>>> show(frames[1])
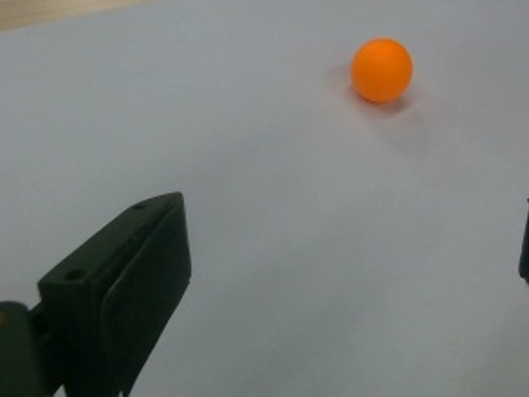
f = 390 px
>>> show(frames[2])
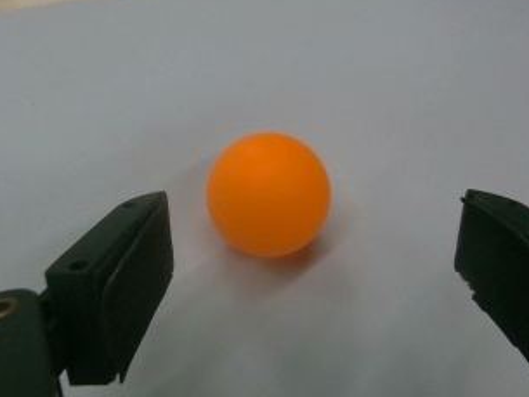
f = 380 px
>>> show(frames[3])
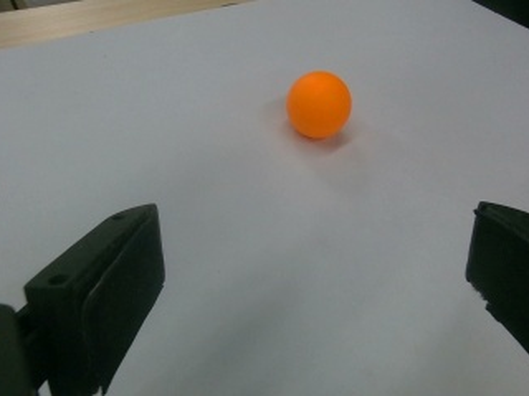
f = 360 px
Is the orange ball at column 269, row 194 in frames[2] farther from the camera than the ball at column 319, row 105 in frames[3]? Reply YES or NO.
NO

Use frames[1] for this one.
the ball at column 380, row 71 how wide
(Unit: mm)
38

